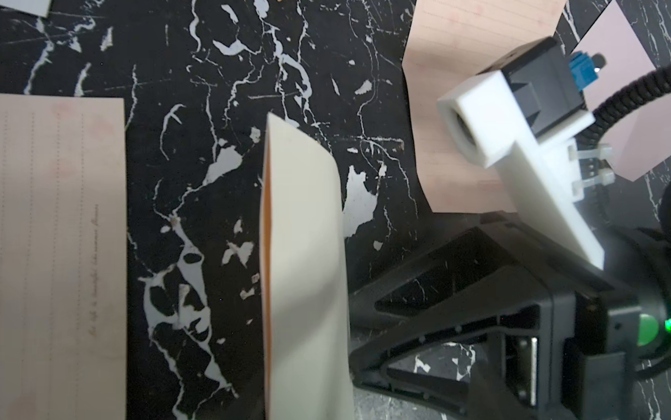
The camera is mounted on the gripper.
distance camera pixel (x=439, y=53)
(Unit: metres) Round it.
~0.23 metres.
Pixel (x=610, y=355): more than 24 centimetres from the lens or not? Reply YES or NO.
NO.
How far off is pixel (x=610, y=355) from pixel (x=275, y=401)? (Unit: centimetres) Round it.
~12 centimetres.
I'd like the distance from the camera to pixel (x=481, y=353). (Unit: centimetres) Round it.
~21 centimetres.
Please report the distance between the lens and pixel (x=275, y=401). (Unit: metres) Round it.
~0.08 metres.
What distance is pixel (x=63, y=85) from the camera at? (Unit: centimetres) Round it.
~16 centimetres.
